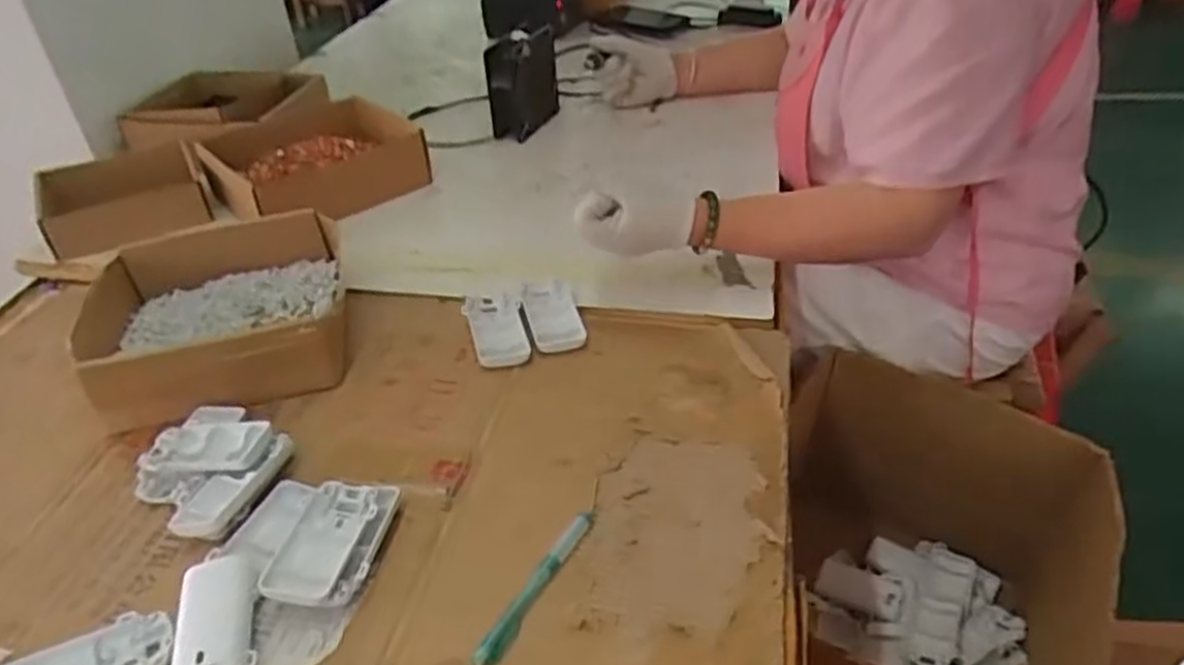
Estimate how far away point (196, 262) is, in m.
0.705
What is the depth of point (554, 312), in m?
0.750
